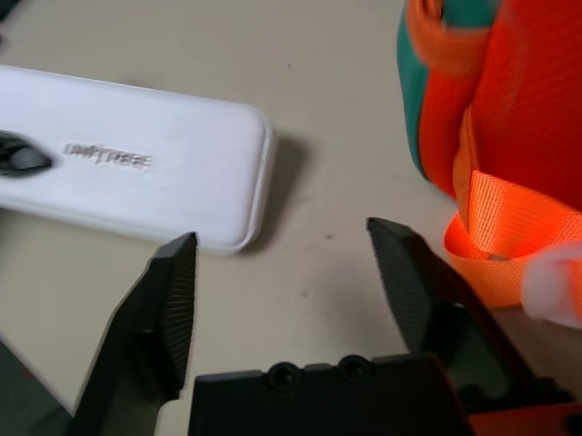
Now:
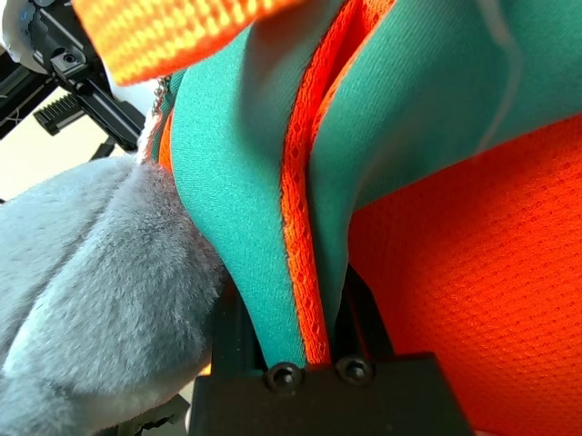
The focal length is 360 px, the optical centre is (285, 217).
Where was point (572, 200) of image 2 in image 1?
out of view
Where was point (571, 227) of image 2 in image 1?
out of view
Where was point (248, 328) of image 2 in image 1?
moved
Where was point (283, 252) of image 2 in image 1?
moved
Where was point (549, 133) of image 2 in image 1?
out of view
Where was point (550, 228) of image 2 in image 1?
out of view
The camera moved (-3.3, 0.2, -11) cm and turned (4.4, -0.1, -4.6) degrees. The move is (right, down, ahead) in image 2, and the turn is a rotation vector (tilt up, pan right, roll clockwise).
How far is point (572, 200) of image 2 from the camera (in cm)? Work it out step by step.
In image 1: out of view, so can't triangulate
Depth ≈ 10.7 cm
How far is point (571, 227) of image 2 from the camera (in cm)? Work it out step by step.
In image 1: out of view, so can't triangulate
Depth ≈ 10.9 cm
